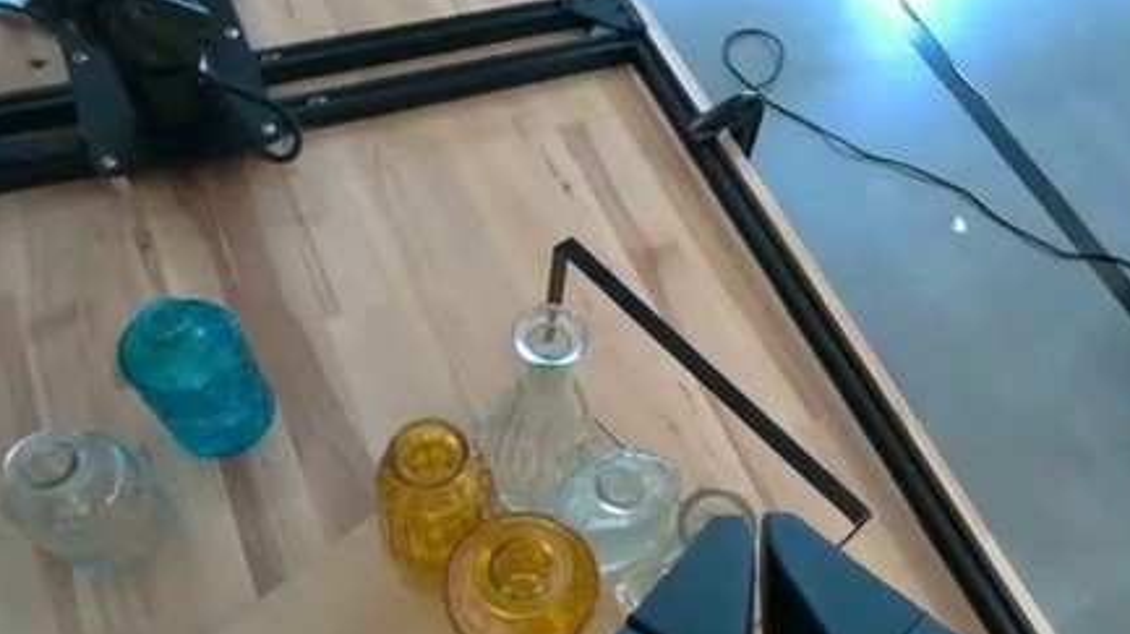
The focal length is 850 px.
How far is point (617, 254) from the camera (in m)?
0.65
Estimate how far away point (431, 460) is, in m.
0.39
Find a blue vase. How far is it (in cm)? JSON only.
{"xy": [191, 369], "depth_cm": 45.7}
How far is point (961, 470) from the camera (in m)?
1.63
